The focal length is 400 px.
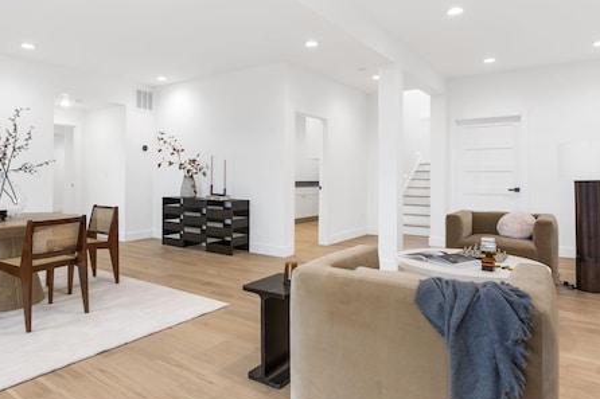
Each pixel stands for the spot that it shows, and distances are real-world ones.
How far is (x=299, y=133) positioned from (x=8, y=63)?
641 cm

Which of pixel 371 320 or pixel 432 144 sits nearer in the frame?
pixel 371 320

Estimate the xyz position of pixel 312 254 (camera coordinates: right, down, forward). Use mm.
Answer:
(162, 755, 5603)

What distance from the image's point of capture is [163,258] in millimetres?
5107

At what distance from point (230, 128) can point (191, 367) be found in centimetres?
410

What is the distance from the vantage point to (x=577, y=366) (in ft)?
7.87

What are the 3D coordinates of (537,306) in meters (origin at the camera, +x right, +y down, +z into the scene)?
(0.68, 0.31, 1.21)

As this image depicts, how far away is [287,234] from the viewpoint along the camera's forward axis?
212 inches

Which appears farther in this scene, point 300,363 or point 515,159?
point 515,159

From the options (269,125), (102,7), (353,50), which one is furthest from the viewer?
(269,125)

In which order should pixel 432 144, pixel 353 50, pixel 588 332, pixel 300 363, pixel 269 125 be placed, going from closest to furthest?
pixel 300 363, pixel 588 332, pixel 353 50, pixel 269 125, pixel 432 144

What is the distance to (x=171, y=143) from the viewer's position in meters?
6.55

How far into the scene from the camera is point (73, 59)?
16.8 feet

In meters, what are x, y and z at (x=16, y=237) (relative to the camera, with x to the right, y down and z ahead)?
(-2.26, 0.30, 3.10)

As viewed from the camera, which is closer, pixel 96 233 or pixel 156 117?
pixel 96 233

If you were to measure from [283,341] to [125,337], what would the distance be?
1089mm

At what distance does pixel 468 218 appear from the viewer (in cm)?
447

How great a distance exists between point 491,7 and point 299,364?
3788 mm

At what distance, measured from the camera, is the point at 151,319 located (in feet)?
9.61

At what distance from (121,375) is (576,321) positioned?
315cm

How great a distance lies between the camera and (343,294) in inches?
59.1

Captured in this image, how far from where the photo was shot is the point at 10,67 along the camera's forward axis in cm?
493

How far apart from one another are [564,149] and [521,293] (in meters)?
3.50
